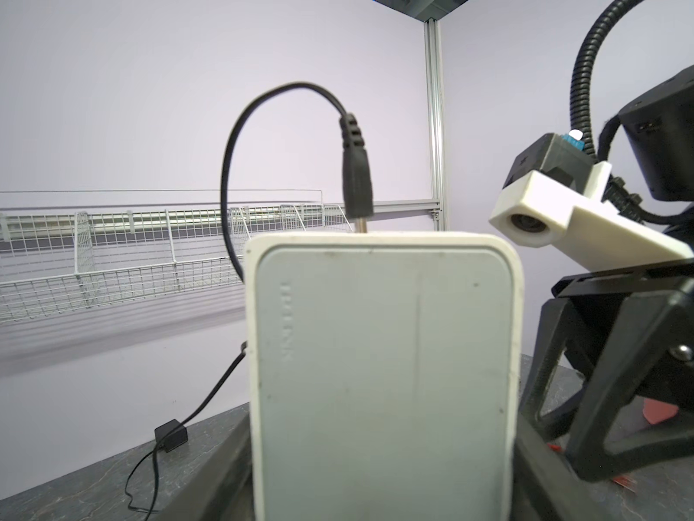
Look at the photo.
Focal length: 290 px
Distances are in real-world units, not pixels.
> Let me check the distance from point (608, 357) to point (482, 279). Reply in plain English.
That's roughly 10.6 cm.
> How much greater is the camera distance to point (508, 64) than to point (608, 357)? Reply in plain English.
About 62.7 cm further away.
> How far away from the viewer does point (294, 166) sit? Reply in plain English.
I'd say 71.5 cm.
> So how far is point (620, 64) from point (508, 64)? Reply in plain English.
Roughly 26.2 cm in a straight line.
